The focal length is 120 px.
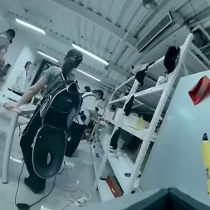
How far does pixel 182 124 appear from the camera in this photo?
0.580 m

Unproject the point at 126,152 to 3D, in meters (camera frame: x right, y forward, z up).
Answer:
(0.278, 1.764, -0.686)

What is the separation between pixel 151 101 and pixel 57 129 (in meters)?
1.042

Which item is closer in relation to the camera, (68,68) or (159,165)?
(159,165)

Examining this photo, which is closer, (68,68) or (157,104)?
(68,68)

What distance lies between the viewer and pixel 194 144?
44.3 centimetres

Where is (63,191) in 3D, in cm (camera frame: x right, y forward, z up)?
(-61.2, 147.2, -101.7)

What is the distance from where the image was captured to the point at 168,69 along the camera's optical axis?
2.941ft

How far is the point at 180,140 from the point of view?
542 mm

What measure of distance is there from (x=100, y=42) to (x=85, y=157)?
3.047 m

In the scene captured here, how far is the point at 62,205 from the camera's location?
1.203 m

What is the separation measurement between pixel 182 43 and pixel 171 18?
17.02 inches

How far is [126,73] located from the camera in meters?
4.605

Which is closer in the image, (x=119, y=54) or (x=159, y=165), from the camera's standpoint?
(x=159, y=165)

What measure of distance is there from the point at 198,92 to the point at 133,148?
62.09 inches

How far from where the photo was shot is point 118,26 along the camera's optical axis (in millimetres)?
2717

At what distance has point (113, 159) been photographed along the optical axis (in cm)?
141.1

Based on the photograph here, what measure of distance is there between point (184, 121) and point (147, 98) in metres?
0.867

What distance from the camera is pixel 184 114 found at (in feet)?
1.956

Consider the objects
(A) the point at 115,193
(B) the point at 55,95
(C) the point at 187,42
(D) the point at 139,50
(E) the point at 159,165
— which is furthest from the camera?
(D) the point at 139,50

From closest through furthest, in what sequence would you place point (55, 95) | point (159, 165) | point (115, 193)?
point (159, 165) < point (55, 95) < point (115, 193)

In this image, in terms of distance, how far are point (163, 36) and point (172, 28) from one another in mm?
282

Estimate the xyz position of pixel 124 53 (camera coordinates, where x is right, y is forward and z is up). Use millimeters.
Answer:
(481, 3623, 1476)
